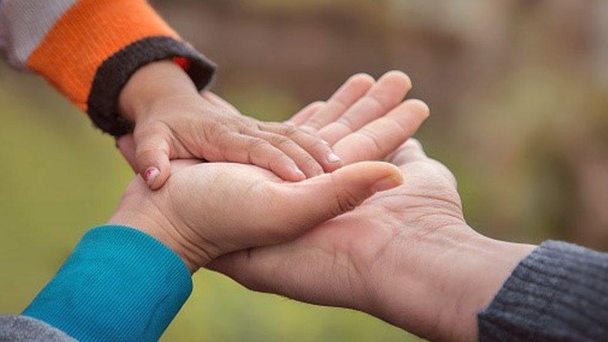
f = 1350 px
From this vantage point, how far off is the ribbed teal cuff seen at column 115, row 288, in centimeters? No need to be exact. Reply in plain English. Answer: Seen from the camera, the ribbed teal cuff seen at column 115, row 288 lies at a depth of 61 cm.
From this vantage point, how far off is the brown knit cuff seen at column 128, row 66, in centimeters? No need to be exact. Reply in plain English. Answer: Seen from the camera, the brown knit cuff seen at column 128, row 66 lies at a depth of 73 cm.
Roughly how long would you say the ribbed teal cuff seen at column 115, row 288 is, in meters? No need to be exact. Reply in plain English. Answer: The longest measurement of the ribbed teal cuff seen at column 115, row 288 is around 0.08 m.
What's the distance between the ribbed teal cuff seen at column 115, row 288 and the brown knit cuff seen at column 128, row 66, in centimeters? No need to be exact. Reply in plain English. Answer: A string stretched from the ribbed teal cuff seen at column 115, row 288 to the brown knit cuff seen at column 128, row 66 would measure 16 cm.
